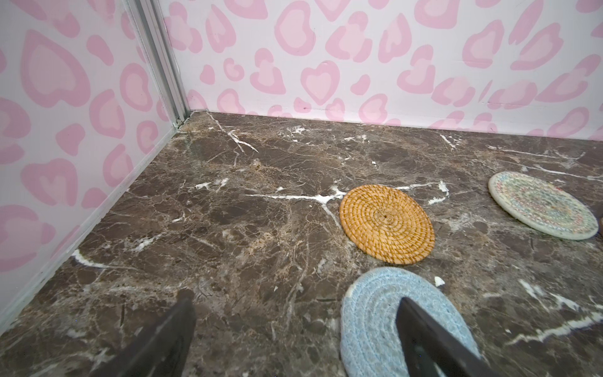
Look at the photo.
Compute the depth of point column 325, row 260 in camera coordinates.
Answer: It's about 216 mm away.
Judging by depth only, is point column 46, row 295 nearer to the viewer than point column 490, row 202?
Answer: yep
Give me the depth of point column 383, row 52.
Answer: I'd say 367 mm.
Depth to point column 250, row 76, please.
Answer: I'd say 412 mm.
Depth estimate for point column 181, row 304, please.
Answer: Maybe 86 mm.
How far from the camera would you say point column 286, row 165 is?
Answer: Roughly 318 mm.
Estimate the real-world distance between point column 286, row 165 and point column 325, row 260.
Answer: roughly 151 mm
